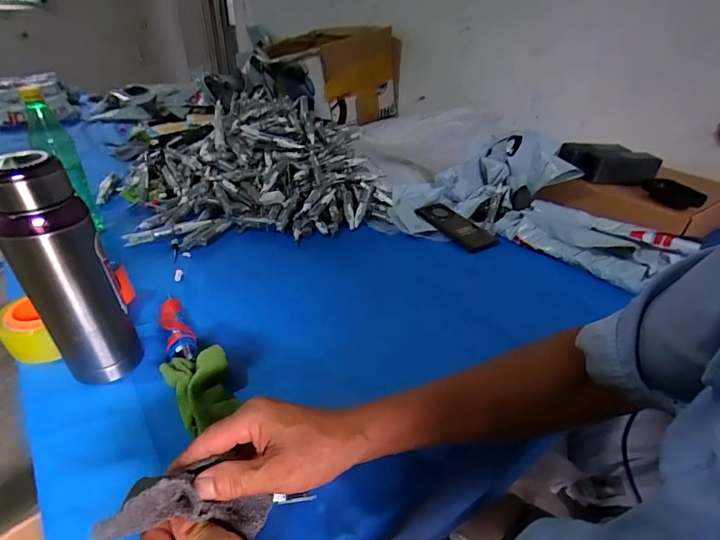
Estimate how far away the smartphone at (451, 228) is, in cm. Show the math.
Edge pixels: (423, 206), (487, 248)
True span parallel to the image plane ≈ 15.0 cm
Span in the image = √((487 - 423)² + (248 - 206)²) = 77 px
Focal length ≈ 400 px
Distance from the camera = focal length · true span / span in the image = 400 · 15.0 / 77 = 77.9 cm
